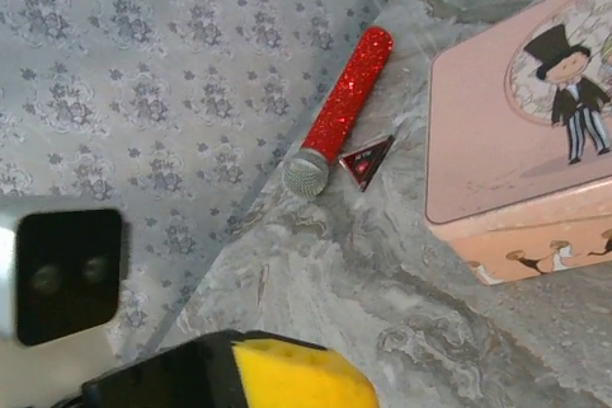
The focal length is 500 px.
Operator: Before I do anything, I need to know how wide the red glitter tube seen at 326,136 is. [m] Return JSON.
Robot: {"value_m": 0.039}
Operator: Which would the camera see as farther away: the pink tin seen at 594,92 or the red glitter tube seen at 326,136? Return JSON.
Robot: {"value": "red glitter tube"}
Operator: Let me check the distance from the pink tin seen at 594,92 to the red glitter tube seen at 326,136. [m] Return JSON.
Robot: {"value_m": 0.304}
